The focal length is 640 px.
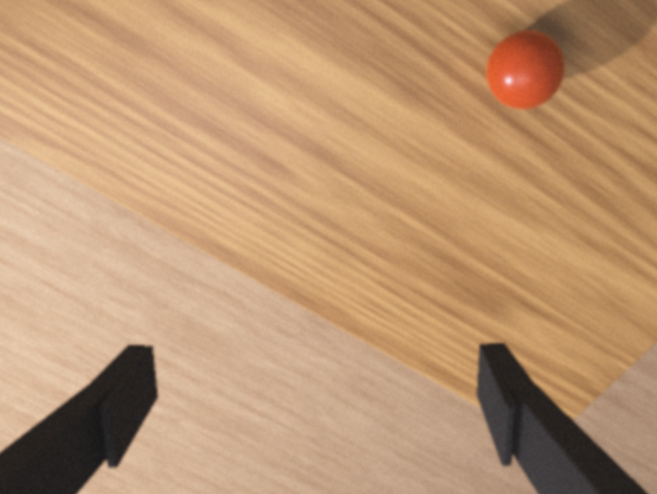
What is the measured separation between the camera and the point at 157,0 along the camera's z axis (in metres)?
0.35

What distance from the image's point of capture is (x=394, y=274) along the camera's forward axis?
1.357 ft

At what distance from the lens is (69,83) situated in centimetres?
37.5

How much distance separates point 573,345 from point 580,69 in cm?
18.5

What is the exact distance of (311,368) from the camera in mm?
1345

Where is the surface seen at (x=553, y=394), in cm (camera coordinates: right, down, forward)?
(15.9, 10.4, 44.6)

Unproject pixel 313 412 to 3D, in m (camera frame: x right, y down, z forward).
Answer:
(-0.032, 0.362, 1.398)

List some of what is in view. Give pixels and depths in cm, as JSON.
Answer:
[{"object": "ball", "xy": [525, 69], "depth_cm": 31.2}]

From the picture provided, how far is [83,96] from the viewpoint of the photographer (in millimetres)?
378

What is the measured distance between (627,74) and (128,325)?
1170 mm

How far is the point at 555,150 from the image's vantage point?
368mm

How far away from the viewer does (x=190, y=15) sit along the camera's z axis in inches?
13.89

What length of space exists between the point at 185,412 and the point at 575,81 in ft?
4.11

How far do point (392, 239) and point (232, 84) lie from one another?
0.439ft

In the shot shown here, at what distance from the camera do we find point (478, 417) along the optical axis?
1368 millimetres
